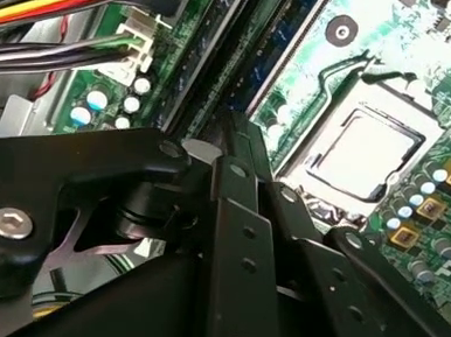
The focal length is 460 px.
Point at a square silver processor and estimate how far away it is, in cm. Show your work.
Location: (366, 144)
Endpoints: (322, 200), (404, 96)
Size in the image = √((404 - 322)² + (200 - 96)²) = 132 px
Actual size ≈ 5.4 cm
Depth = focal length × actual size / size in the image = 460 × 5.4 / 132 = 18.8 cm
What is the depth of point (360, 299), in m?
0.09
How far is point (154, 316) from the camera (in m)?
0.07
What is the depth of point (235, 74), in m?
0.17
